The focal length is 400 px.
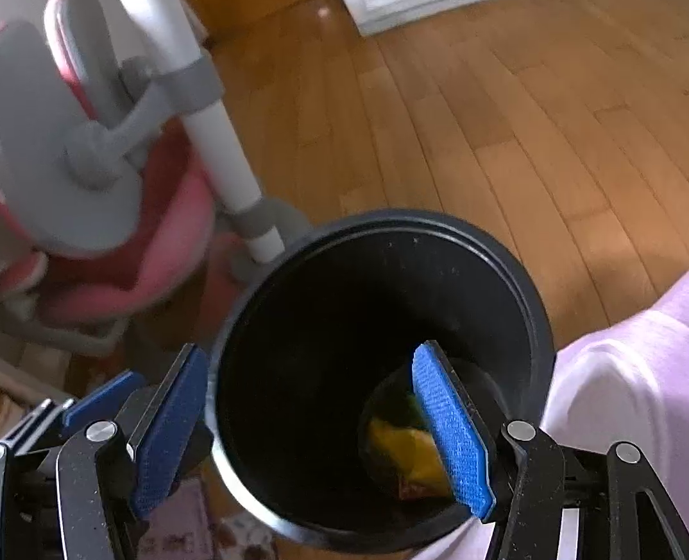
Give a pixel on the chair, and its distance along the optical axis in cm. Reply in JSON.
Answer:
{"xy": [98, 189], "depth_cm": 49.0}

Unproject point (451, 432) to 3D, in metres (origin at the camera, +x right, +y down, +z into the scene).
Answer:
(0.027, 0.038, 0.092)

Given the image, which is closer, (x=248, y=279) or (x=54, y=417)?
(x=54, y=417)

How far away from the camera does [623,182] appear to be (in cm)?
72.5

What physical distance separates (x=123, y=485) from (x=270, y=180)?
120.9 cm

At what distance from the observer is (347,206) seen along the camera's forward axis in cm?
100.9

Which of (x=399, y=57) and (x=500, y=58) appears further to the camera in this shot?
(x=399, y=57)

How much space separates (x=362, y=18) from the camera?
4.807ft

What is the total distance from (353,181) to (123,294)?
686mm

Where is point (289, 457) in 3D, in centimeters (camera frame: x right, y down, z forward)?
(-5.2, 17.9, 37.0)

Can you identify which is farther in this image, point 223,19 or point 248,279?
point 223,19

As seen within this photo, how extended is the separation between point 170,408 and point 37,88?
0.516 meters

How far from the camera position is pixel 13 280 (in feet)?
1.438

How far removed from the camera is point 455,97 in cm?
107.9

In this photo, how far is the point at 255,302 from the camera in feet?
1.170

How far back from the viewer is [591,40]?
0.998 metres

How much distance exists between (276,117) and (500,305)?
4.391ft

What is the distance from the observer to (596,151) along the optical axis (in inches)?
31.24
